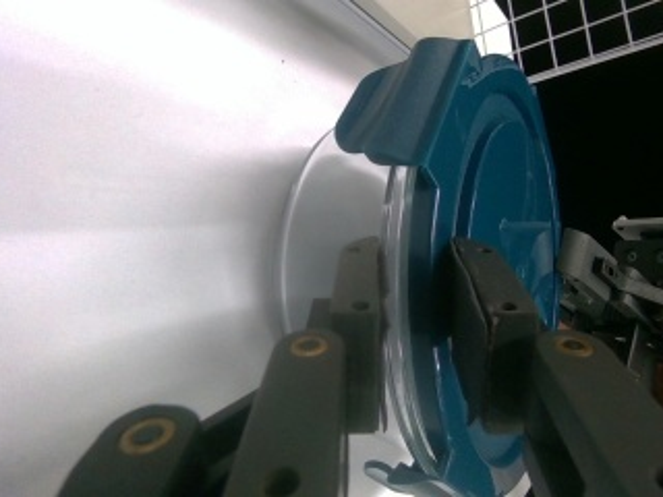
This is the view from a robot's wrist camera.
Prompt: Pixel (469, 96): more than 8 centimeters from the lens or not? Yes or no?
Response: Yes.

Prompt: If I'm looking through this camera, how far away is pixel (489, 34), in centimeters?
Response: 41.5 centimeters.

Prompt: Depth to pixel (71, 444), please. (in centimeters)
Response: 10.8 centimeters.

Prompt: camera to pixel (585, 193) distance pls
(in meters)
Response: 1.074 meters.

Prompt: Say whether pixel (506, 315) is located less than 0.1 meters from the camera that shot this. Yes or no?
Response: Yes.

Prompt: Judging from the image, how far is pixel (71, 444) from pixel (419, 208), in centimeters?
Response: 9.5 centimeters.

